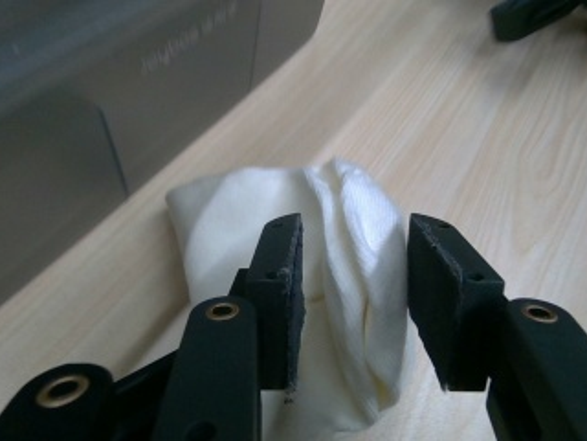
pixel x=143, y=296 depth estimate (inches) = 5.5
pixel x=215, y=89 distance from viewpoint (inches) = 6.3
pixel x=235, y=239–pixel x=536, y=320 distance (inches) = 3.4
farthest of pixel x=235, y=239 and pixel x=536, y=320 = pixel x=235, y=239
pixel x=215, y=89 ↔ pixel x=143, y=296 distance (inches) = 3.3
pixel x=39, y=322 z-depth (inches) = 5.2
